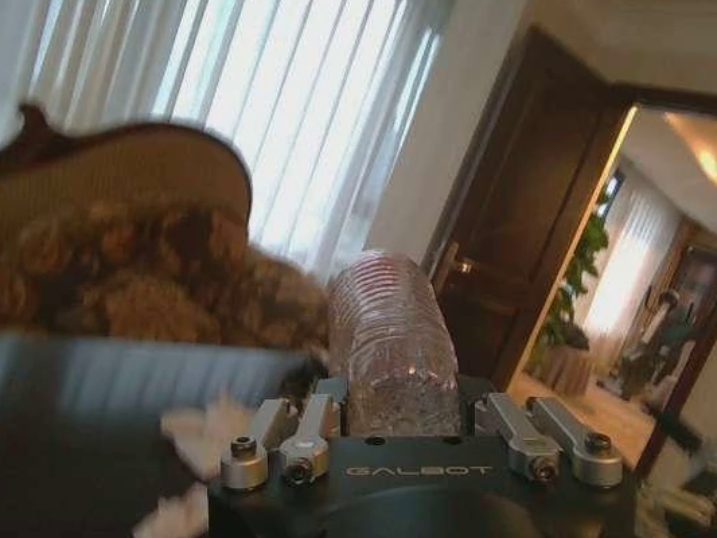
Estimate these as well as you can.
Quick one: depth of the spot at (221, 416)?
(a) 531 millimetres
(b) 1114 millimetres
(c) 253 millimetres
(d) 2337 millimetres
a
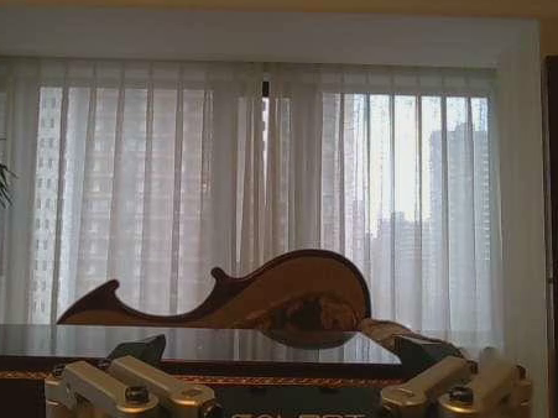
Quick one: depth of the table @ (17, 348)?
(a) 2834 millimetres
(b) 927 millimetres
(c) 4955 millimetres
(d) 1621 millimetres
b
